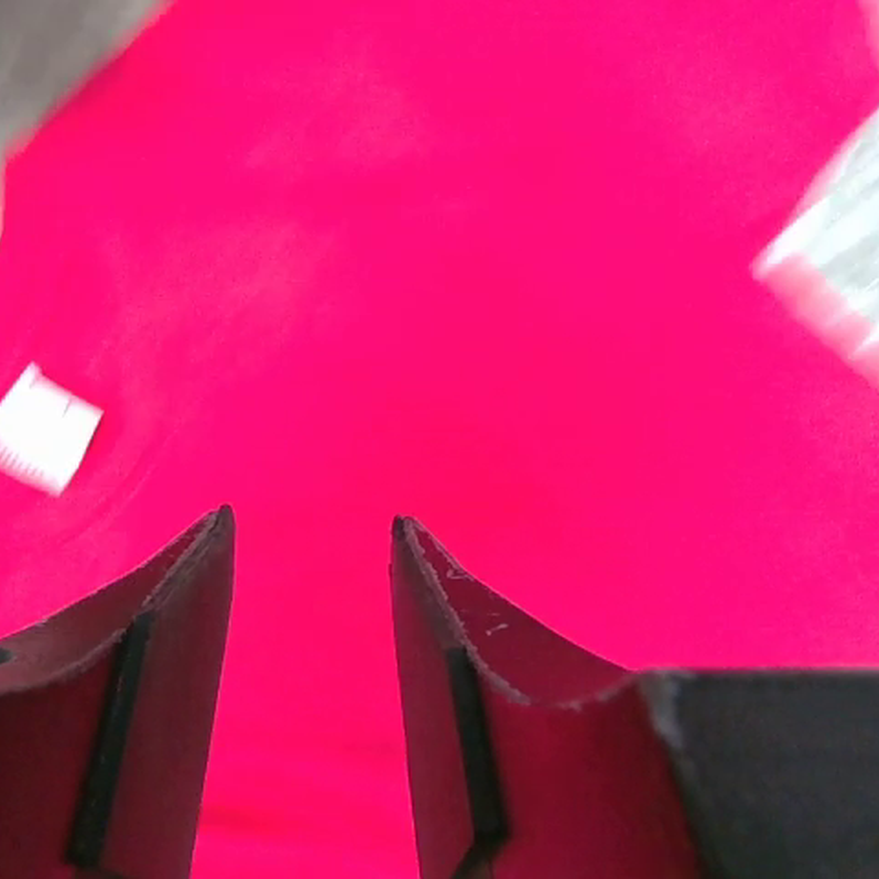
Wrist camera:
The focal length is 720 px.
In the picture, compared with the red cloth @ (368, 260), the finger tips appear lower.
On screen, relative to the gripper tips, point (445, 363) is higher.
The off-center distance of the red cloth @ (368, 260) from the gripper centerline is 1.5 centimetres right.
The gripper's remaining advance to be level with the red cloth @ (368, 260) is 14.6 centimetres.
